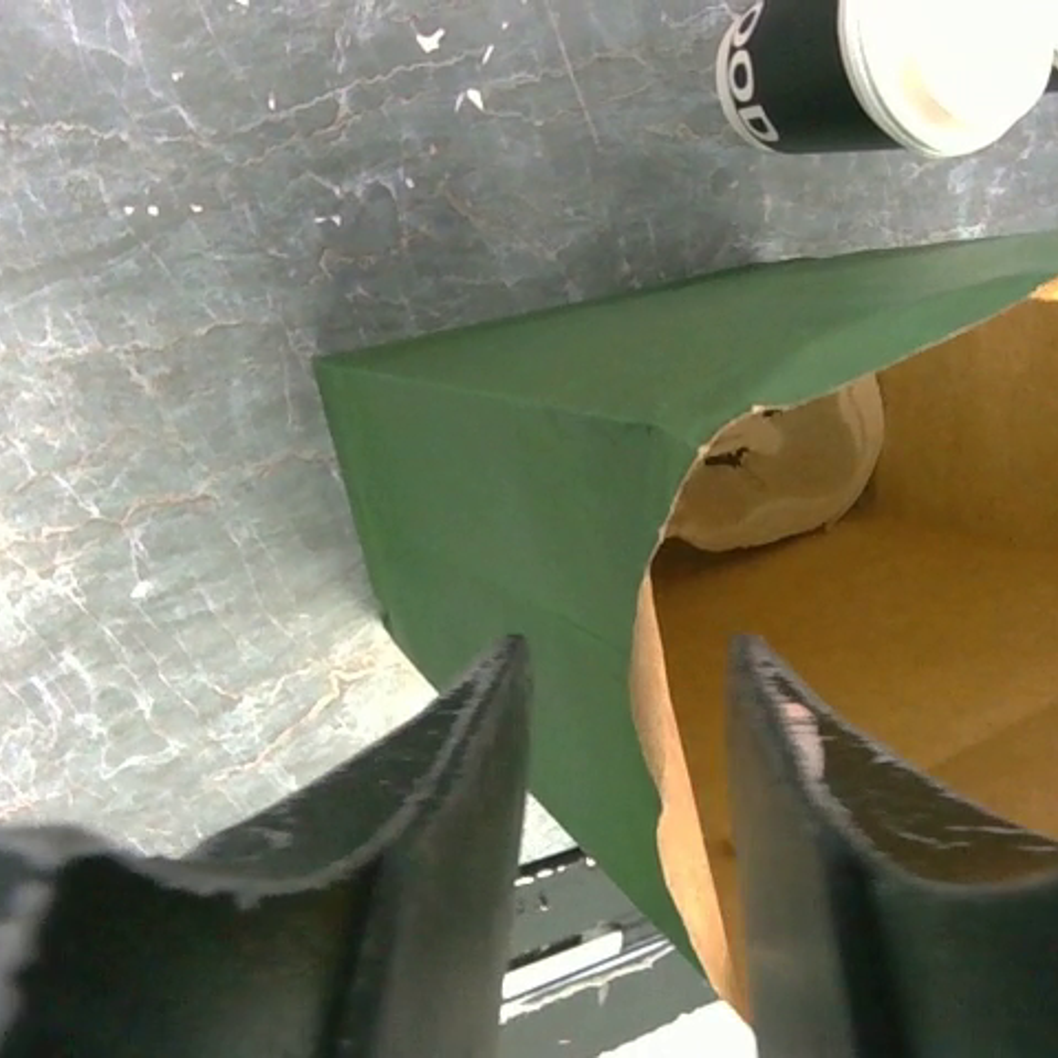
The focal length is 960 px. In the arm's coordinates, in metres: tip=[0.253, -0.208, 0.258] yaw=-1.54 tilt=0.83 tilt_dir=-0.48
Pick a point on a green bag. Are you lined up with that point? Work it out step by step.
Green bag: pixel (505, 441)
Going straight down, the gripper lands at: (604, 640)
Gap right in the image ≈ 0.002 m
Gap up in the image ≈ 0.028 m
Image right, in the arm's axes = (cos(yaw), sin(yaw)) = (cos(-1.54), sin(-1.54)) = (0.031, -1.000)
Image up, in the arm's axes = (-sin(yaw), cos(yaw)) = (1.000, 0.031)
Move = gap right * image right + gap up * image up = 0.002 * (0.031, -1.000) + 0.028 * (1.000, 0.031) = (0.028, -0.001) m
Goal = tip + move = (0.253, -0.208) + (0.028, -0.001) = (0.281, -0.209) m
Distance to move = sqrt(0.028^2 + (-0.001)^2) = 0.028 m
Lined up (within 0.02 m)? 0.028 >= 0.02, so no
